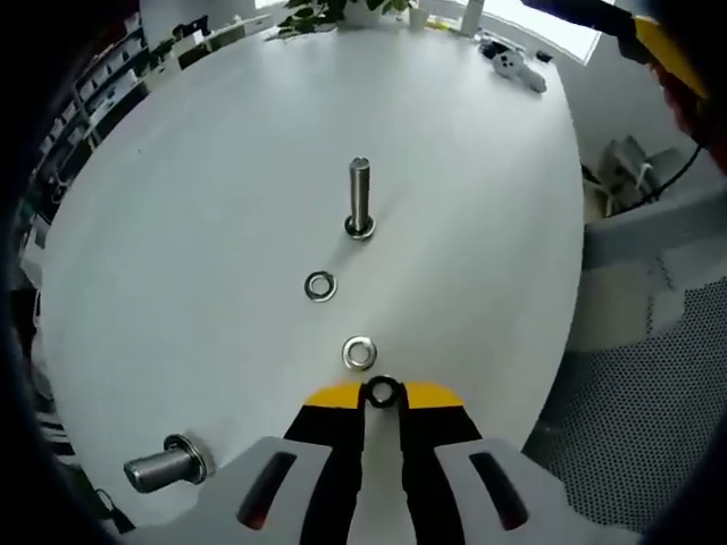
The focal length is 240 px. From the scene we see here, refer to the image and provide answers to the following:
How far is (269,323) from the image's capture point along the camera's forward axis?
0.444 ft

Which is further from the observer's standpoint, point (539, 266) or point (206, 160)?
point (206, 160)

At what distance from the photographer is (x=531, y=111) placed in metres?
0.26

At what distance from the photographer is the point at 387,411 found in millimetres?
122

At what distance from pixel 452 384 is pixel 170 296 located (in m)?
0.21

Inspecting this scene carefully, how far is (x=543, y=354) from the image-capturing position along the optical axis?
0.14 metres

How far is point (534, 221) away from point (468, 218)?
0.07 metres

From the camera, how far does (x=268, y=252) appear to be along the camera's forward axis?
0.496 feet

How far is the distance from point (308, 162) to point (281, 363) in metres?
0.16

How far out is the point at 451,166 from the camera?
0.621 feet

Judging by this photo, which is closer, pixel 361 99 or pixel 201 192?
pixel 201 192

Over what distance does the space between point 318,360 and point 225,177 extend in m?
0.18

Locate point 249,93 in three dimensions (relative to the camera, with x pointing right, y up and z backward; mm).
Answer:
(-188, 269, -236)

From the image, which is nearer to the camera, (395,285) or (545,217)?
(395,285)

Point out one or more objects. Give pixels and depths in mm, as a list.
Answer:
- white table (206,227): 155 mm
- threaded stud (360,198): 120 mm
- washer (382,393): 125 mm

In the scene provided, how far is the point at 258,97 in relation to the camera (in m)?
0.23

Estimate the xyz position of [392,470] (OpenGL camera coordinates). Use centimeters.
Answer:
(0.8, -11.4, -10.8)

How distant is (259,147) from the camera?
18.9 centimetres
